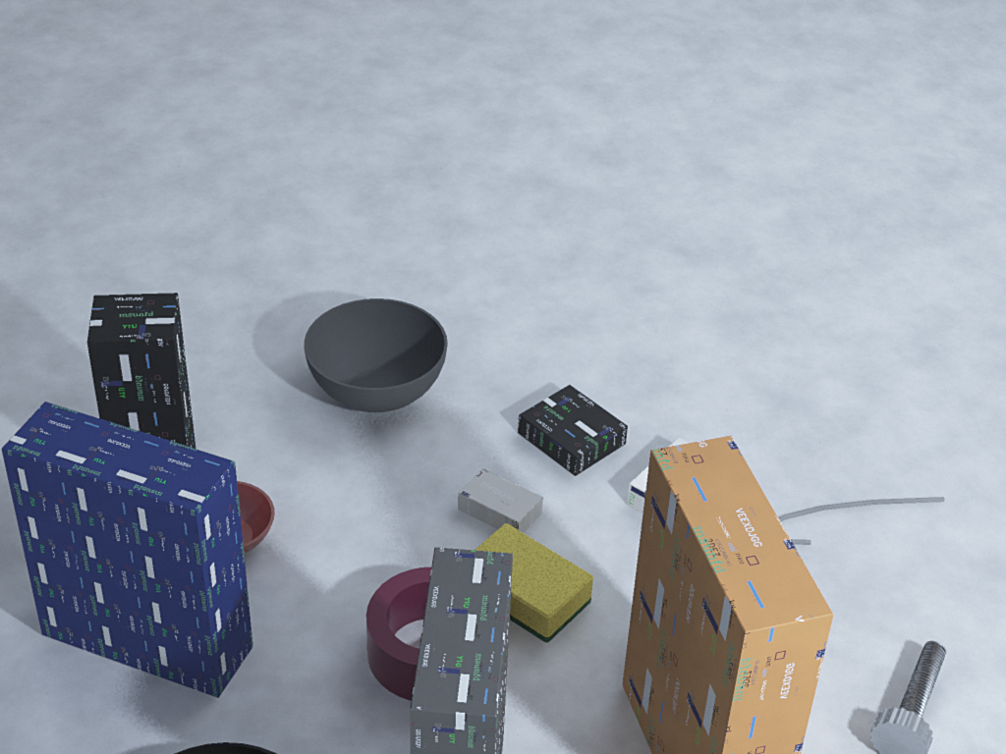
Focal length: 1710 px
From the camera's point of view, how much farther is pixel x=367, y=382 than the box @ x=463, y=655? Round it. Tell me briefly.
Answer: 55cm farther.
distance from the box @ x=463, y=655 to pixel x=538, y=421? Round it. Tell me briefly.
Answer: Around 51cm, point to point.
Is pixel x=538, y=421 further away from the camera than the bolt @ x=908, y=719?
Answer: yes
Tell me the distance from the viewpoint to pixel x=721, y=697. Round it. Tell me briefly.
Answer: Depth: 121cm.
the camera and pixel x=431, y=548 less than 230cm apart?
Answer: yes
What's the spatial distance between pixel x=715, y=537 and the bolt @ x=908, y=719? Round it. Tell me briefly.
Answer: approx 29cm
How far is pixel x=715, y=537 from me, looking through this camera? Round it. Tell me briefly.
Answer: Maybe 121cm.
